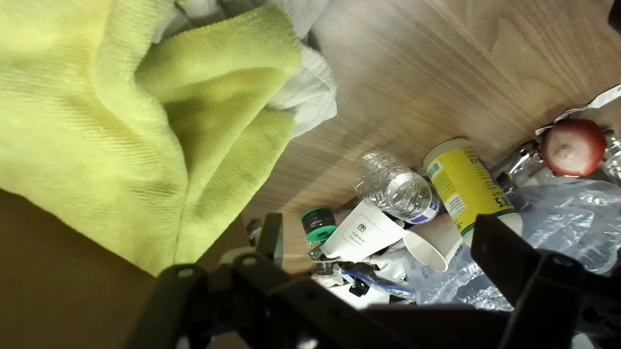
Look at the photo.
Query: Tell me the width of the green reel at (x=318, y=224) in the real world.
Result: About 4 cm
Query: Work out which of the yellow cloth at (x=88, y=131) and the green reel at (x=318, y=224) is closer to the camera.
Result: The yellow cloth
Query: How far is the paper cup at (x=439, y=234) from where the picture was taken?
Result: About 57 cm
